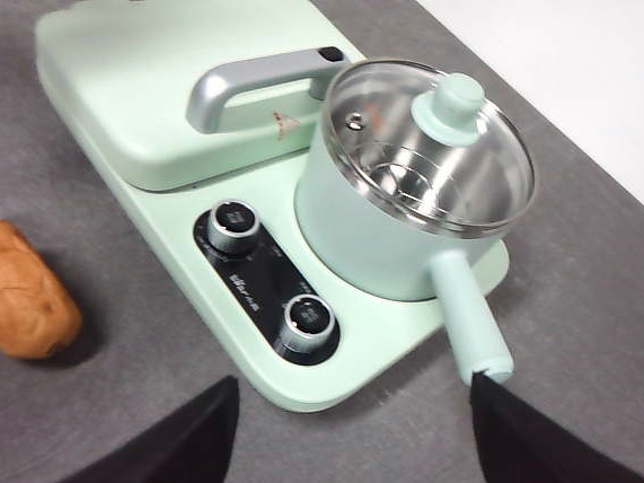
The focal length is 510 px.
Input: The orange-brown potato seen at (33, 315) is to the right of the end effector, true? Answer yes or no.
Output: No.
Input: The lid seen at (398, 130) is to the right of the end effector, true? Answer yes or no.
Output: Yes.
Input: Along the gripper frame's vertical axis, how far is the lid seen at (398, 130) from where the gripper points? Use inches.
Output: Up 1.2 inches.
Input: What distance along the pointing axis separates the jaws from the orange-brown potato seen at (33, 315)? Use inches.
Output: 6.5 inches.
Input: How far ahead along the tool axis is the lid seen at (398, 130) from the TCP? Use inches.
Output: 11.7 inches.
